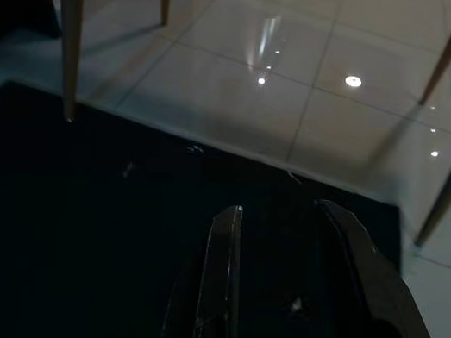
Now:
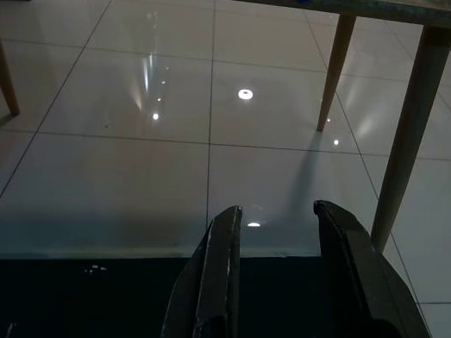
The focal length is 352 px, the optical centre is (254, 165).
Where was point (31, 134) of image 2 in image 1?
[171, 42]
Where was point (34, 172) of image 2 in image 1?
[167, 68]
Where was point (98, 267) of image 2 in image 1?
[198, 148]
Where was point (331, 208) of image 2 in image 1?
on the gripper
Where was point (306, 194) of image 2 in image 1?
[389, 152]
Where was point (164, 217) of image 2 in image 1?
[258, 130]
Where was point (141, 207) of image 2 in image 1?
[242, 117]
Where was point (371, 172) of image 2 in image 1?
out of view
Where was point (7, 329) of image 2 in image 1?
[127, 166]
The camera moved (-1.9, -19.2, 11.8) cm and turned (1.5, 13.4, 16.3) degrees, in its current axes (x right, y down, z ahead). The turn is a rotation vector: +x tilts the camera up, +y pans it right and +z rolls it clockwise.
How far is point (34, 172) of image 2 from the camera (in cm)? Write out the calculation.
In image 1: (167, 68)
Lens distortion: small
Without the rotation = (167, 68) rotated by (-1.5, -13.4, -16.3) degrees = (49, 112)
Shift in y = 112 - 172 = -60 px
Pixels from centre = 112 - 165 = -53 px
Depth = (focal length * move down - pixels from centre * move ahead) / shift = (352 * (-19.2) - (-53) * 11.8) / (-60) = (-6758.4 - (-625.4)) / (-60) = -6133 / (-60) = 102.2 cm
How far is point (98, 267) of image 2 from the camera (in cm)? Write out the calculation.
In image 1: (198, 148)
Lens distortion: small
Without the rotation = (198, 148) rotated by (-1.5, -13.4, -16.3) degrees = (108, 186)
Shift in y = 186 - 267 = -81 px
Pixels from centre = 186 - 165 = 21 px
Depth = (focal length * move down - pixels from centre * move ahead) / shift = (352 * (-19.2) - 21 * 11.8) / (-81) = (-6758.4 - 247.8) / (-81) = -7006.2 / (-81) = 86.5 cm
